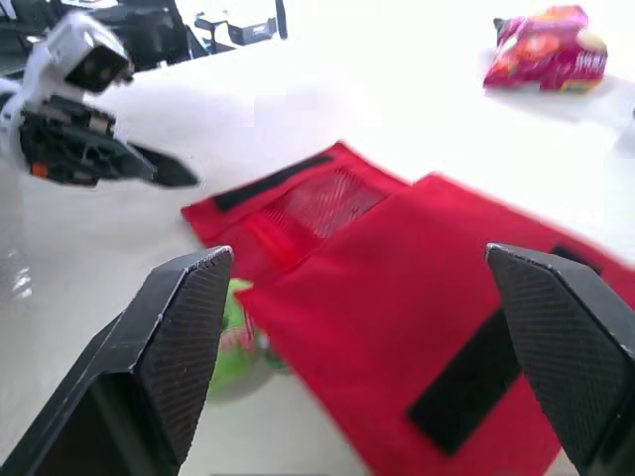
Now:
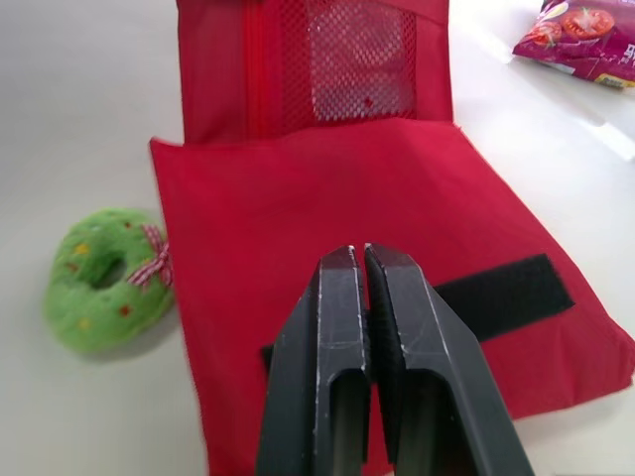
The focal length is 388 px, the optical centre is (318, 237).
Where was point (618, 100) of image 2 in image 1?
[585, 100]
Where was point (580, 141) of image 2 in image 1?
[562, 141]
